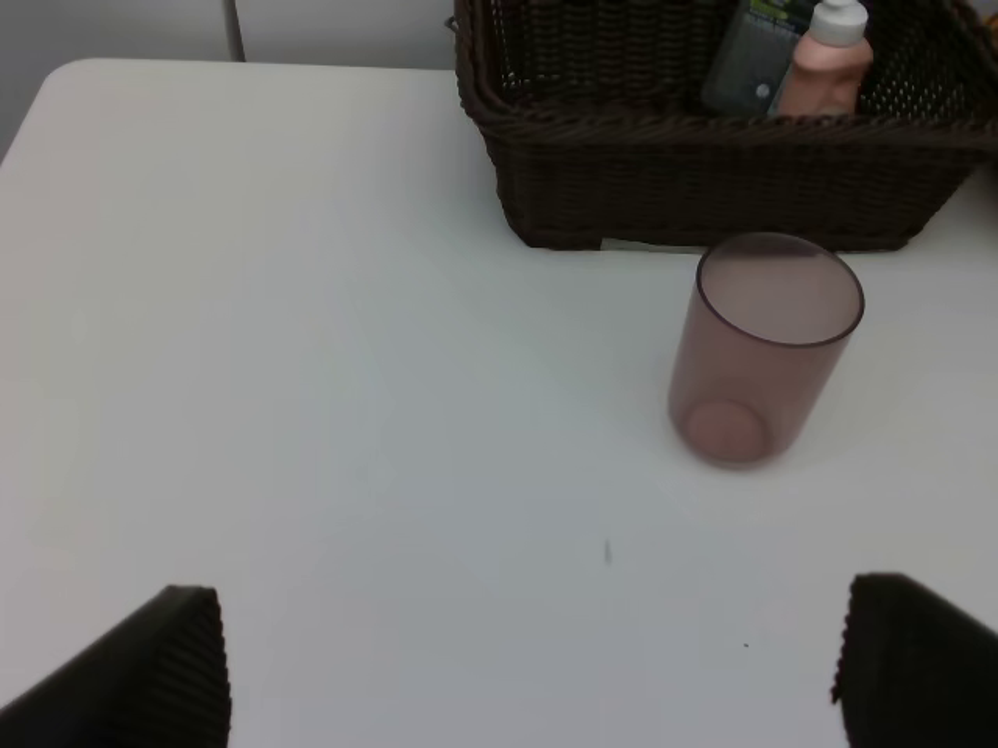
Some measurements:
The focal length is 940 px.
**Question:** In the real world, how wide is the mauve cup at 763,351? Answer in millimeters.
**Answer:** about 66 mm

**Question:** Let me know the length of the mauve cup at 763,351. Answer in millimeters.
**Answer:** about 108 mm

